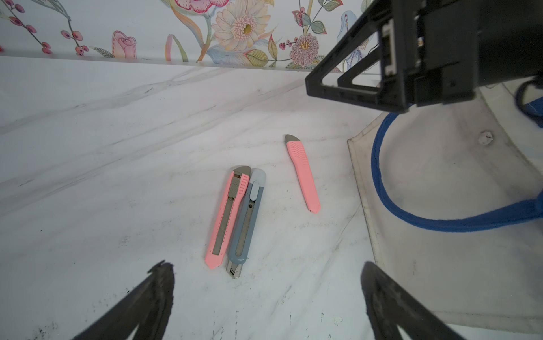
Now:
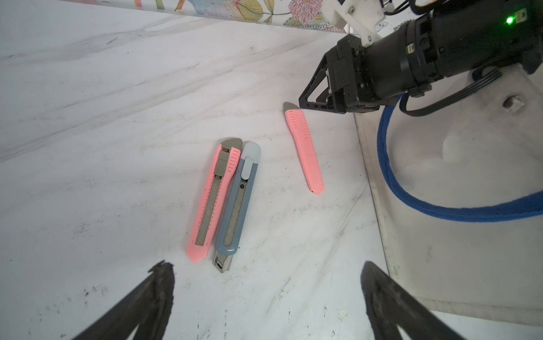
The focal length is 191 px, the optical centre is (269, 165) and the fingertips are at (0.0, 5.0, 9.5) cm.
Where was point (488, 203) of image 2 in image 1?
[459, 217]
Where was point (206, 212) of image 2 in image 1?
[221, 227]
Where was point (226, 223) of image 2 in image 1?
[237, 237]
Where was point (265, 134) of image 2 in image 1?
[270, 162]
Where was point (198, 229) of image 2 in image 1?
[214, 241]
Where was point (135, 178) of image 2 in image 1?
[165, 199]
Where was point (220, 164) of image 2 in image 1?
[233, 188]
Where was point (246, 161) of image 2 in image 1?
[253, 185]
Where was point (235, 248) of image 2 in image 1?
[245, 258]
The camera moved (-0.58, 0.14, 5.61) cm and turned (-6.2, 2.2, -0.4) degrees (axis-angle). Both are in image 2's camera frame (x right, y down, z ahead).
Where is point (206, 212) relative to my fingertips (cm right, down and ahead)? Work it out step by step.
Same point in image 1: (221, 227)
Lens distortion: small
With the camera's turn undone = (221, 227) rotated by (6.2, -2.2, 0.4) degrees = (214, 205)
Parallax in x = 214 - 206 = 8 px, too small to triangulate
Depth by eye ≈ 23.2 cm
Right of the camera ≈ -7.7 cm
Down from the camera ≈ 5.3 cm
Offset = (right, down, depth) - fingertips = (-7.7, 5.3, 23.2) - (0.0, 5.0, 9.5) = (-7.7, 0.3, 13.7) cm
Is that point where the fingertips would close? no
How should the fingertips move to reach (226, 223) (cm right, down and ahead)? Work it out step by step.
Same point in image 1: (237, 237)
Lens distortion: small
With the camera's turn undone = (237, 237) rotated by (6.2, -2.2, 0.4) degrees = (230, 214)
Parallax in y = 214 - 223 = -9 px, too small to triangulate
Depth by eye ≈ 23.2 cm
Right of the camera ≈ -5.2 cm
Down from the camera ≈ 6.6 cm
Offset = (right, down, depth) - fingertips = (-5.2, 6.6, 23.2) - (0.0, 5.0, 9.5) = (-5.2, 1.6, 13.7) cm
Is that point where the fingertips would close? no
